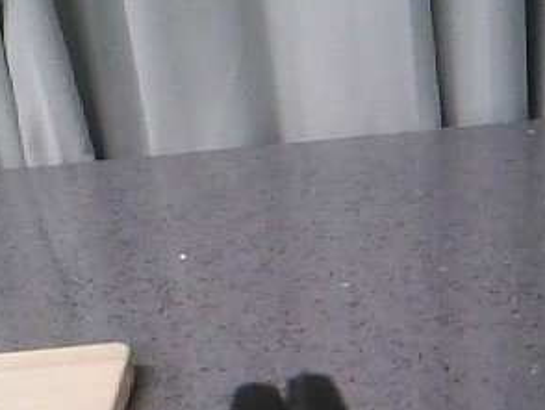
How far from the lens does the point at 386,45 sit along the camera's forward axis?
0.72 metres

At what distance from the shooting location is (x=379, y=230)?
0.60m

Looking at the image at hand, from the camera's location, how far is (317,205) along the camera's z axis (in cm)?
64.6

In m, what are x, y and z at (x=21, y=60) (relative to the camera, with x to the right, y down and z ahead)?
(-0.206, -0.119, 0.751)

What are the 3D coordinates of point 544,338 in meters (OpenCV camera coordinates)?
(0.139, 0.068, 0.464)

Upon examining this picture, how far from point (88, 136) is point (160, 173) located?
8.4cm

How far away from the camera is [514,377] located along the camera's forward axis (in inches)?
17.26

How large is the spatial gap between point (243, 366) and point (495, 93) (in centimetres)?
37.5

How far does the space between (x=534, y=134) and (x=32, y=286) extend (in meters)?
0.40

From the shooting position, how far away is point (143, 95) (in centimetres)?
74.8

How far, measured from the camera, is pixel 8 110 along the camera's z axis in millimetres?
773

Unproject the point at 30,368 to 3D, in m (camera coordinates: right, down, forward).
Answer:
(-0.123, 0.083, 0.466)

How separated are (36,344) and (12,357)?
4.3 centimetres

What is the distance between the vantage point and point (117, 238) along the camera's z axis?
632 mm

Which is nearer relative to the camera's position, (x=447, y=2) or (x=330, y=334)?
(x=330, y=334)

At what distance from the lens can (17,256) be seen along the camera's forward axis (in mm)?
625

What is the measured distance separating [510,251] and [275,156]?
0.24m

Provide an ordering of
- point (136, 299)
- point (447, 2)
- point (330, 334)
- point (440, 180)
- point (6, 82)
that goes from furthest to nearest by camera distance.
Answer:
point (6, 82) → point (447, 2) → point (440, 180) → point (136, 299) → point (330, 334)

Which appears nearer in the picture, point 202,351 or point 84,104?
point 202,351

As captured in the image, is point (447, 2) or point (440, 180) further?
point (447, 2)

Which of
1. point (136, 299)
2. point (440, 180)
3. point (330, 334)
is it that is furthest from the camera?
point (440, 180)

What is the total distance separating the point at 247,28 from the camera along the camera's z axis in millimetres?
738

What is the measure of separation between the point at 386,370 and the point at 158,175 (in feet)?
1.08
